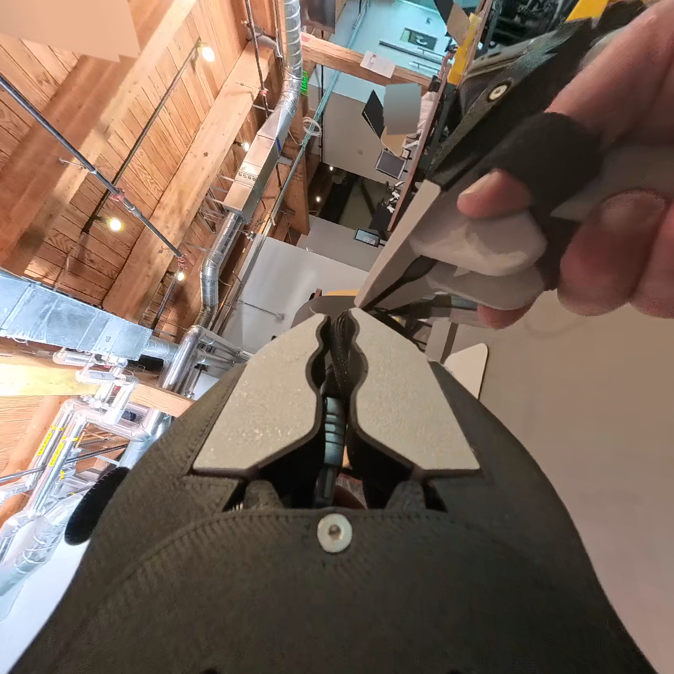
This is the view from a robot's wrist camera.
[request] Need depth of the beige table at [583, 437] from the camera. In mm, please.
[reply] Roughly 258mm from the viewpoint.
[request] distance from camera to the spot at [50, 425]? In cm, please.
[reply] Maybe 256.6cm.
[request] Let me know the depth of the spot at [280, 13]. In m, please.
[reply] 3.201m from the camera.
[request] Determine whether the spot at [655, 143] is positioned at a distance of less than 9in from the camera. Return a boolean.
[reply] true
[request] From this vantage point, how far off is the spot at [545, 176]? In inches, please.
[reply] It's roughly 3.9in from the lens.
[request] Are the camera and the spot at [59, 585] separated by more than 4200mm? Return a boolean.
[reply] false
